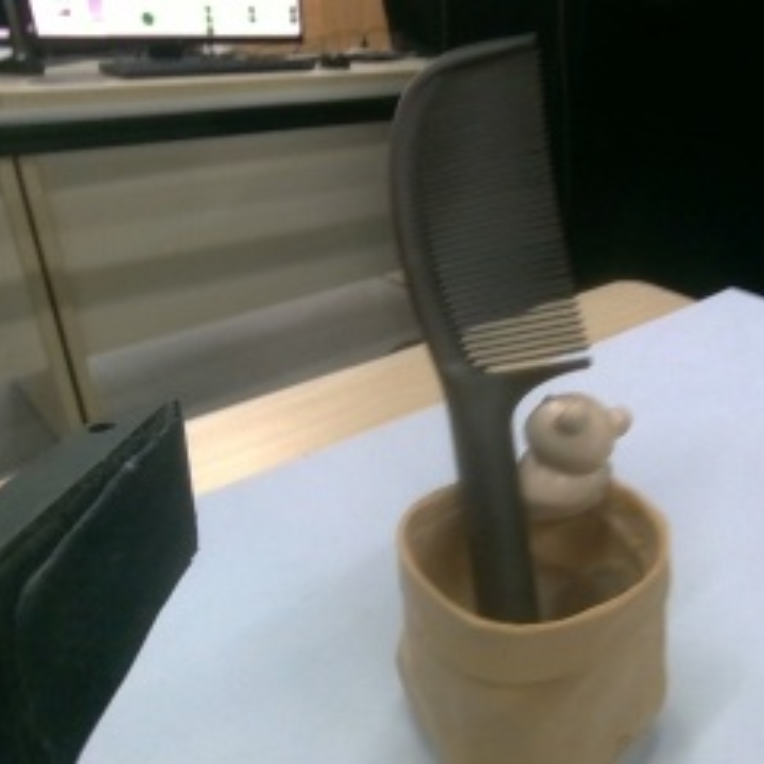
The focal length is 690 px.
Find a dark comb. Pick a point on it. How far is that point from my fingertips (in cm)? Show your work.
Where the fingertips would meet: pixel (501, 428), depth ≈ 11.4 cm
Dark comb: pixel (482, 272), depth ≈ 20.3 cm
Ahead = object depth − fingertip depth = 20.3 − 11.4 = 8.9 cm
Right of the fingertips ≈ 0.2 cm
Down from the fingertips ≈ -4.0 cm
Distance = √(ahead² + right² + down²) = √(8.9² + 0.2² + (-4.0)²) = 9.8 cm
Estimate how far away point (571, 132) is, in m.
1.345
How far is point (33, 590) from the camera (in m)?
0.060
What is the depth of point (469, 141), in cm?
20.4
